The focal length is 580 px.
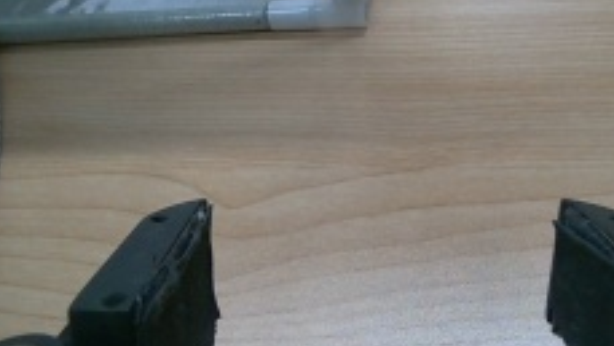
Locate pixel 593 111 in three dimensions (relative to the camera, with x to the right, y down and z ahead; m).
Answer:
(0.086, -0.018, 0.172)

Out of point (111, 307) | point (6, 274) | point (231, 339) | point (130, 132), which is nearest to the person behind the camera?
point (111, 307)

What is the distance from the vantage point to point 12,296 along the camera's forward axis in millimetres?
176

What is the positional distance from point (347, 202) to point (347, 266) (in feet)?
0.069

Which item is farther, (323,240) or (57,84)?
(57,84)

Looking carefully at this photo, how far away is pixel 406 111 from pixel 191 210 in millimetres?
108

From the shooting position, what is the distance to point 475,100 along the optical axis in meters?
0.184

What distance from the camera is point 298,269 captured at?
0.161 m

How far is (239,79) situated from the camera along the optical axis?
21.2 centimetres

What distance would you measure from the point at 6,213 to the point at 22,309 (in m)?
0.040

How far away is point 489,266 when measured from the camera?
0.150 m

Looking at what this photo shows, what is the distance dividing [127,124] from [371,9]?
98 mm

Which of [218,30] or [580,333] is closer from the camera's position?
[580,333]

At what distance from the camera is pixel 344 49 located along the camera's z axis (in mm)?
209

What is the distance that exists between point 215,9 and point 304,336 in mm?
133

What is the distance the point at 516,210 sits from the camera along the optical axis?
0.158 meters

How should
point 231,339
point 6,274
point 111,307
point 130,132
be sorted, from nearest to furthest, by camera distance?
point 111,307 → point 231,339 → point 6,274 → point 130,132

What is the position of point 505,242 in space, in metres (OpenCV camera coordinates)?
(0.053, 0.019, 0.153)

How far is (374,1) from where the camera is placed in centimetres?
22.2

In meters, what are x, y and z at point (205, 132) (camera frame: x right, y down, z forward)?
(-0.034, -0.013, 0.199)

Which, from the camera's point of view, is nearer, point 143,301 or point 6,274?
point 143,301

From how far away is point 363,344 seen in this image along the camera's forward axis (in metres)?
0.145

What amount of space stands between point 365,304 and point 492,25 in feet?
0.363
